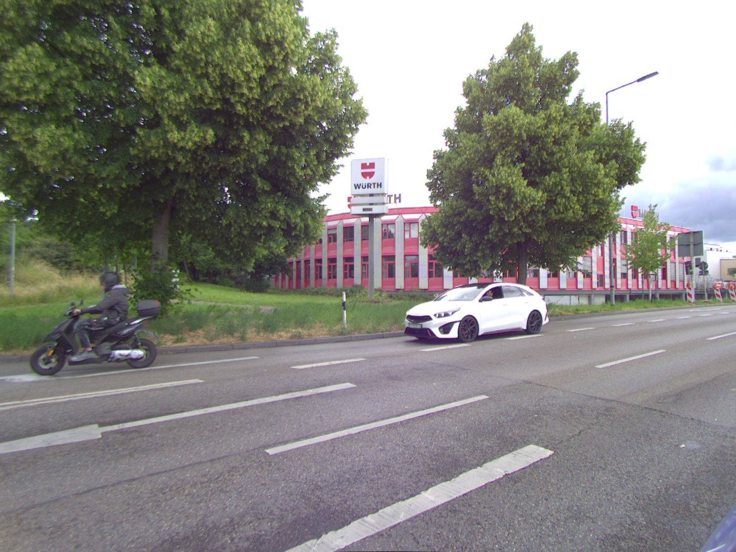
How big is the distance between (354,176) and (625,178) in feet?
47.7

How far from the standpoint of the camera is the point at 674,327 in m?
13.5

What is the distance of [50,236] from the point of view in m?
11.9

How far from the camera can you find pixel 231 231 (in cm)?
1215

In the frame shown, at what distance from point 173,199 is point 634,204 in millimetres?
48512

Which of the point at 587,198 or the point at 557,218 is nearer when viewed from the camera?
the point at 587,198

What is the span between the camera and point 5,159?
10216 mm

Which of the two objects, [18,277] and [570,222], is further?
[18,277]

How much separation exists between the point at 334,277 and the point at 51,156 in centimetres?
3713

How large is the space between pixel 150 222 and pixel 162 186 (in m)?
1.68

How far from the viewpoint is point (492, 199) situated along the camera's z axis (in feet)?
53.0

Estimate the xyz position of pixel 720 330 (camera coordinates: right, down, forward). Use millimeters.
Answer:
(9840, 1475, 12302)

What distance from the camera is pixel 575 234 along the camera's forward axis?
20.0 meters

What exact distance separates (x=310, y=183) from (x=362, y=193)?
1608cm

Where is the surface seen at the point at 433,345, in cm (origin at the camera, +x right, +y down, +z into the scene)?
(143, 146, 992)

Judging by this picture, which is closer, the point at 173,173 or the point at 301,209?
the point at 173,173

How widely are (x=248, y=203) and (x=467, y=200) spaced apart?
1041cm

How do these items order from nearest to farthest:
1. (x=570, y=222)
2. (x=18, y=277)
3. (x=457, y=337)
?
1. (x=457, y=337)
2. (x=570, y=222)
3. (x=18, y=277)

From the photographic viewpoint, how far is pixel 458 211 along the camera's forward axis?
19467 mm

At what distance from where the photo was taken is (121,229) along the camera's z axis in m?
12.3

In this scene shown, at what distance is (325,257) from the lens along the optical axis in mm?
44852

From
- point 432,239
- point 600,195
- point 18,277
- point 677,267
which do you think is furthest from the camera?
point 677,267

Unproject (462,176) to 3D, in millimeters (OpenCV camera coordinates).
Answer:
(4010, -4047, 19102)
